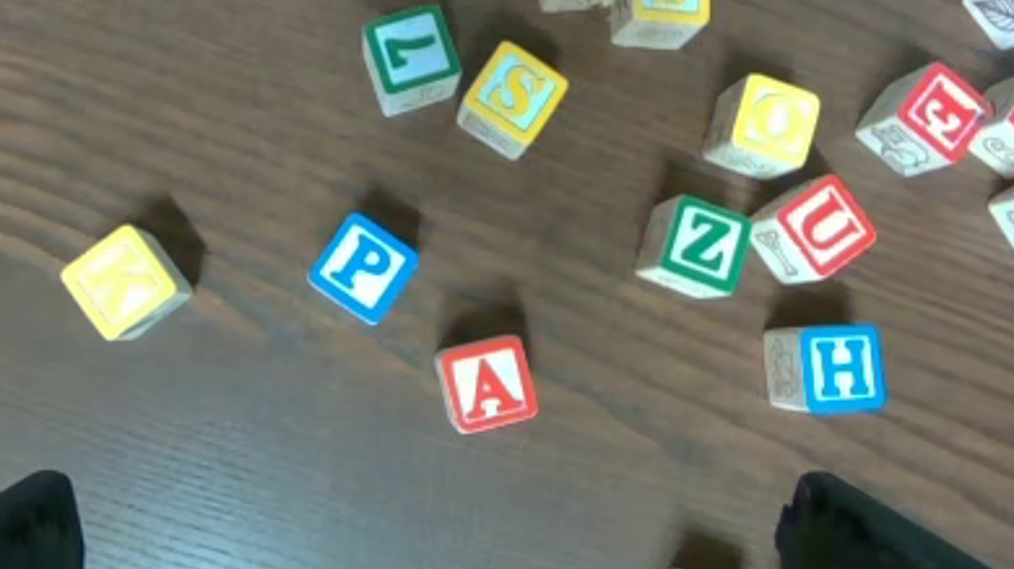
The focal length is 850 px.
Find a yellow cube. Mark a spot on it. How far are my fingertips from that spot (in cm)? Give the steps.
Where the fingertips would meet: at (416, 522), depth ≈ 9.5 cm
Yellow cube: at (513, 97), depth ≈ 31.4 cm
Ahead = object depth − fingertip depth = 31.4 − 9.5 = 21.9 cm
Right of the fingertips ≈ 3.4 cm
Down from the fingertips ≈ -8.1 cm
Distance = √(ahead² + right² + down²) = √(21.9² + 3.4² + (-8.1)²) = 23.6 cm
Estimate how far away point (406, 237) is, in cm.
33.5
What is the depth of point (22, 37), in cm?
33.6
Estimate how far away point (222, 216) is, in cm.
33.1
